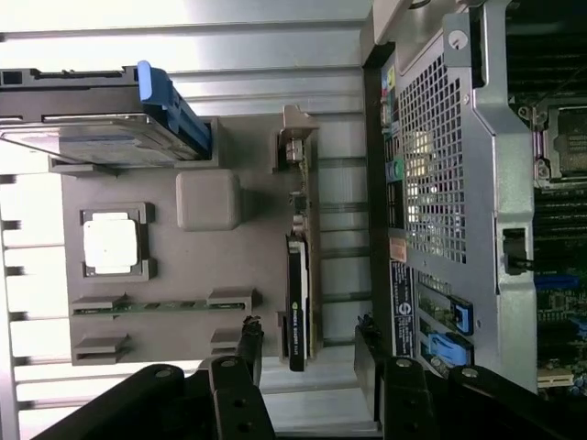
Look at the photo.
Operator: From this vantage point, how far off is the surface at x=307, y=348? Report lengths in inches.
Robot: 9.5 in
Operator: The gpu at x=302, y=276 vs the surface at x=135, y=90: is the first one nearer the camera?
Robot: nope
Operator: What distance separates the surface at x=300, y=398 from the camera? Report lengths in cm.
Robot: 32.4 cm
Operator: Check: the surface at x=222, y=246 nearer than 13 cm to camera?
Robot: nope
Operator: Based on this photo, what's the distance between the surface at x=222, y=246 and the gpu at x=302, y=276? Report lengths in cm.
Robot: 10.0 cm
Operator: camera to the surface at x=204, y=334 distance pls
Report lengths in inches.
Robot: 12.3 in
